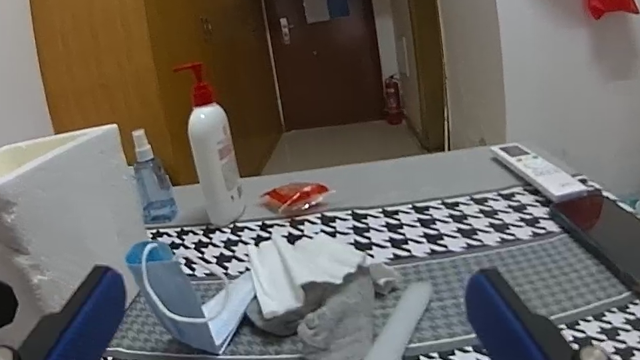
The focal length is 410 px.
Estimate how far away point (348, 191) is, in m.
0.531
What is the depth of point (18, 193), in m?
0.229
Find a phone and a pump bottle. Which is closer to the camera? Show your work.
Phone: pixel (620, 246), depth ≈ 26.4 cm
Pump bottle: pixel (215, 166), depth ≈ 47.0 cm
Compare the depths: 26.4 < 47.0
Answer: phone
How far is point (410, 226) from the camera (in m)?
0.412
